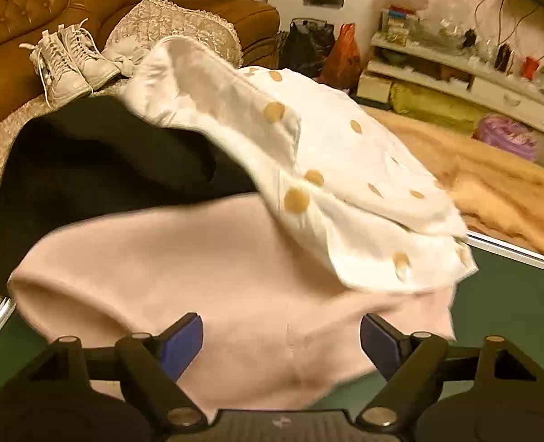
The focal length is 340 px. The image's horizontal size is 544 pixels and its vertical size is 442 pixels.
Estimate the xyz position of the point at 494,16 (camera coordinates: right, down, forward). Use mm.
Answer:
(1190, -1130, 1259)

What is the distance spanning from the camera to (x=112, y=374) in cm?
8.3

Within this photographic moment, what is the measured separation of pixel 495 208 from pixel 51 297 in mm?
520

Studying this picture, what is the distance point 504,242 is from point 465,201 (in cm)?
8.5

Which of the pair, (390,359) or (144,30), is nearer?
(390,359)

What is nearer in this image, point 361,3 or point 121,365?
point 121,365

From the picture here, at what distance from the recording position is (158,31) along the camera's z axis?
3.157ft

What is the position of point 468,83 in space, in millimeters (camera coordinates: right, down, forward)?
(993, -712, 1395)

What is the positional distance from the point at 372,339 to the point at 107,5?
1366 millimetres

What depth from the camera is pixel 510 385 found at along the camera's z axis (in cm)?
5.5

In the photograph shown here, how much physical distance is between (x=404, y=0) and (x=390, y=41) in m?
0.258

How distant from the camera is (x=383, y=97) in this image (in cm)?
158.3

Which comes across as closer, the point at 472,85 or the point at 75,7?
the point at 75,7

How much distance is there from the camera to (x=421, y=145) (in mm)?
511

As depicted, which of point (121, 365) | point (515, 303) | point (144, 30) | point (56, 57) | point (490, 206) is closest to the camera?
point (121, 365)

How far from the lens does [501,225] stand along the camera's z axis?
38.6cm

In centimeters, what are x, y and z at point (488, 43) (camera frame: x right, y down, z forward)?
(115.6, -97.7, 134.3)

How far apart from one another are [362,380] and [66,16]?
1.288 m

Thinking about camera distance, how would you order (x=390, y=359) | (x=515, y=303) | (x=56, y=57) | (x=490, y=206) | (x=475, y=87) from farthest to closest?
(x=475, y=87), (x=56, y=57), (x=490, y=206), (x=515, y=303), (x=390, y=359)

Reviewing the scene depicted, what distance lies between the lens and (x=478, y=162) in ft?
1.620

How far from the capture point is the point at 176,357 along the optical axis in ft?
0.344

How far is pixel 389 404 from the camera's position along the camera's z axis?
59mm

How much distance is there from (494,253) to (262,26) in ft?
3.663
